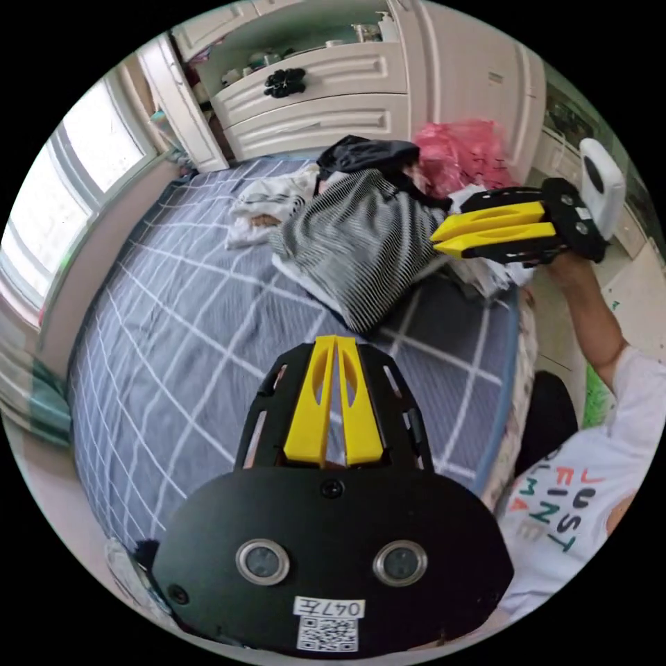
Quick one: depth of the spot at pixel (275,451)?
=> The depth is 2.4 in.
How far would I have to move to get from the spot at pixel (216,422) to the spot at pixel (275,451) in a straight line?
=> It comes to 13.7 in.
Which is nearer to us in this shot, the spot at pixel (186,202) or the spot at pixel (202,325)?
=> That's the spot at pixel (202,325).
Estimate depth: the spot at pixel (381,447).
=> It's about 2.5 in away.
